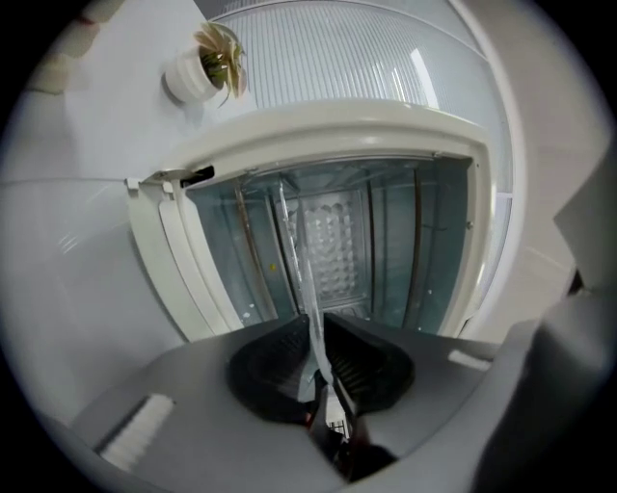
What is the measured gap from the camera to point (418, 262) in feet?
0.507

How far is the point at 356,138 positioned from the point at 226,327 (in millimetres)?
150

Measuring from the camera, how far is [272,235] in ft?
0.938

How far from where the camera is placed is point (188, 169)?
0.203ft

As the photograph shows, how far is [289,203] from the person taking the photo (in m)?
0.303

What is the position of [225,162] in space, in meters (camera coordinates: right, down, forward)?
(-0.045, -0.044, 0.064)

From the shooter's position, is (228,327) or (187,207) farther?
(228,327)

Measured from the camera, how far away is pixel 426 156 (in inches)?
3.02

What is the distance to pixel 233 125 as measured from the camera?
55 mm

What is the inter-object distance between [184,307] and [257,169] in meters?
0.091

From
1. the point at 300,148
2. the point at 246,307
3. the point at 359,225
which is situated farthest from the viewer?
the point at 359,225

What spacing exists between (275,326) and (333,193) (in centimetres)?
28.8

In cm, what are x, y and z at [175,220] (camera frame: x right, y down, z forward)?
(-7.9, -1.5, 6.7)

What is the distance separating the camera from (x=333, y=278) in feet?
1.200

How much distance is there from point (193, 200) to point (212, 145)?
3.8 cm

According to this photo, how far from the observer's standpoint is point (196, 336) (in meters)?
0.066

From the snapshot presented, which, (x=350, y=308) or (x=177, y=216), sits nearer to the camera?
(x=177, y=216)

